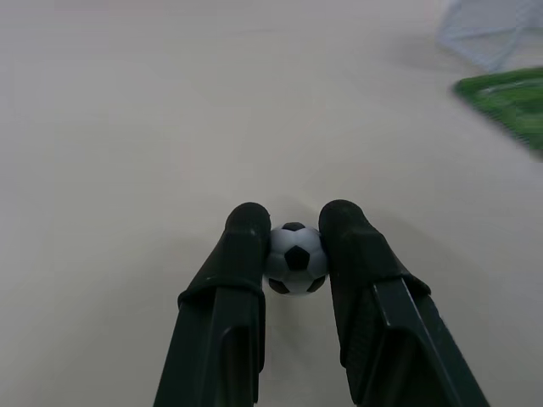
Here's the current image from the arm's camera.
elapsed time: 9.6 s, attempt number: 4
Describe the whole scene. Two dark gripper fingers hold a small black-and-white soccer ball over a plain, pale surface. At the upper right there is a patch of green, grass-like material. Beyond it is a blurry white frame that looks like a small goal.
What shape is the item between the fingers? Round, like a sphere
The surface at <529, 69> closer than 48 cm to the lens? True or false? True.
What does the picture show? A dark two-fingered gripper is holding a miniature soccer ball above a pale surface.
Which has the larger distance to the camera, the soccer ball at <295, 258> or the surface at <521, 69>? Use a full sentence. Depth comparison of the soccer ball at <295, 258> and the surface at <521, 69>: the farther is the surface at <521, 69>.
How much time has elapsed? 9.6 s
Is it the case that the surface at <198, 280> lies farther from the camera than the surface at <493, 68>? True or false? False.
